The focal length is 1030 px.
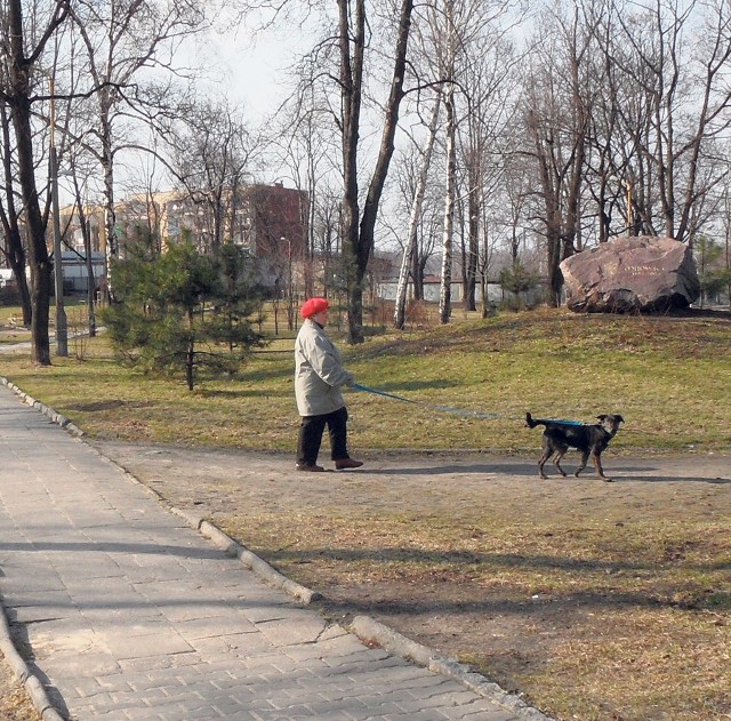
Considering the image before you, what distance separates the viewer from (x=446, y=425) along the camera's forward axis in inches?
543

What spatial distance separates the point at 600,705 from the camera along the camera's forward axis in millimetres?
4367

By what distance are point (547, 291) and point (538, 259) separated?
27623 mm

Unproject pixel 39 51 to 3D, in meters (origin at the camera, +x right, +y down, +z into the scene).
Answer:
(-7.27, -6.88, 22.86)

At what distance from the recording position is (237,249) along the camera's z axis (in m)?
19.7

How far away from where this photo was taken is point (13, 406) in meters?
17.4

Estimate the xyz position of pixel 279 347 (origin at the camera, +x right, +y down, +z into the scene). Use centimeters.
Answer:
(-243, -35, 2883)

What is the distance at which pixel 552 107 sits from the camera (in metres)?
34.3

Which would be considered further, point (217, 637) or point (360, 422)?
point (360, 422)

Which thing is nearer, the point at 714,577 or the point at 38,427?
the point at 714,577

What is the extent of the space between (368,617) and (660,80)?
27.3 m

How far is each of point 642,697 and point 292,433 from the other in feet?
30.8

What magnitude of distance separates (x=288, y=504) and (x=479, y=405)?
6805 millimetres

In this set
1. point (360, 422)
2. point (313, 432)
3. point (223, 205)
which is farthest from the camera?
point (223, 205)

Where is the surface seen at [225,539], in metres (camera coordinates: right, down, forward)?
(-1.00, 1.29, 7.35)

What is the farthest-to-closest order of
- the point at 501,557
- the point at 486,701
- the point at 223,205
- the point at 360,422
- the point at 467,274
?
the point at 467,274
the point at 223,205
the point at 360,422
the point at 501,557
the point at 486,701

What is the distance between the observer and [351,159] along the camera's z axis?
24156mm

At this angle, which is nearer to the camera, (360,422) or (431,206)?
(360,422)

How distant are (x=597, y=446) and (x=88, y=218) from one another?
144 ft

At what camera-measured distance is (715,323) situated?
20.5 metres

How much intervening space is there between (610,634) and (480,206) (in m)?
38.0

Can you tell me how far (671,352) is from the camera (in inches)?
720

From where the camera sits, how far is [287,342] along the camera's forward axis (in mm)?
31438
